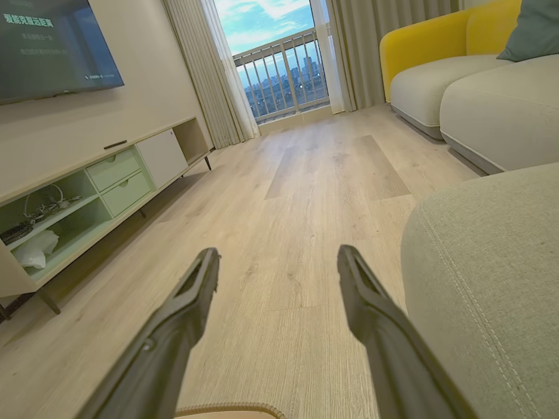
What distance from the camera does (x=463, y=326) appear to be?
0.277 metres

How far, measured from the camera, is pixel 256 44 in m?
3.612

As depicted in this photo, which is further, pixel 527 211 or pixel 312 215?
pixel 312 215

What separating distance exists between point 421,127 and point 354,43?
2.016 m

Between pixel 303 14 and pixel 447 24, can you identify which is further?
pixel 303 14

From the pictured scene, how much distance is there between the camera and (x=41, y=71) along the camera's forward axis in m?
1.563

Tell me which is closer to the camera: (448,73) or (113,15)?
(448,73)

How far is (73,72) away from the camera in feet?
5.822

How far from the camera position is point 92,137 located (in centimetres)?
193.2

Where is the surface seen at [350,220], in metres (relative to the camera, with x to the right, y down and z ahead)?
(0.287, 0.045, 1.204)

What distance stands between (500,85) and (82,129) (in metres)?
2.207

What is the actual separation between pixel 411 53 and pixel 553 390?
2.850 metres

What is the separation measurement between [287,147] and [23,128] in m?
1.891

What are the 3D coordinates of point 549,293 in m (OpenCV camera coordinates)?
(0.232, 0.072, 0.252)

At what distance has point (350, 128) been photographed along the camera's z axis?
8.680 ft

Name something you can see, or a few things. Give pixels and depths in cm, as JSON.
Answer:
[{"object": "low TV cabinet", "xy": [73, 196], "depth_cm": 146.1}]

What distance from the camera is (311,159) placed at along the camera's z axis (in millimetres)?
2149

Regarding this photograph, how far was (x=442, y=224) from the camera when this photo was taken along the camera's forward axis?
40.7 cm
